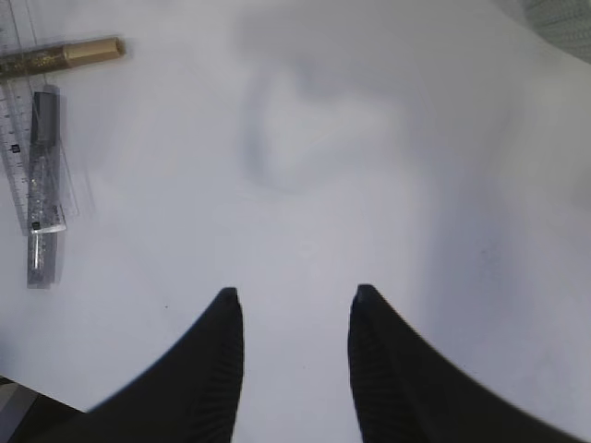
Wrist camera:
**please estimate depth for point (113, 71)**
0.286 m

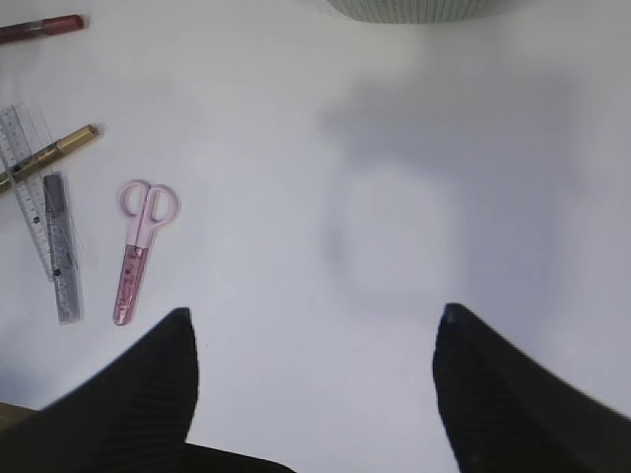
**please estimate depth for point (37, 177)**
0.438 m

